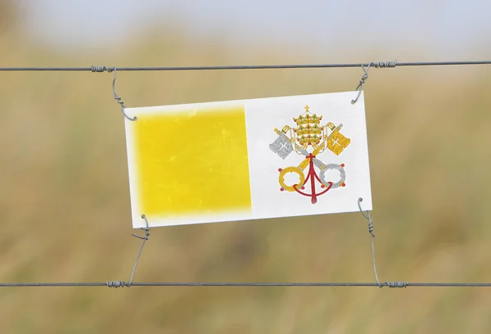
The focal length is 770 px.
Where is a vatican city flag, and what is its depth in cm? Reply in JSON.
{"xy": [248, 158], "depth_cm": 65.7}
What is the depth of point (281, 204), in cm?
65.6
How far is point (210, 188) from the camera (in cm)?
65.8
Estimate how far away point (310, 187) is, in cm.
65.3
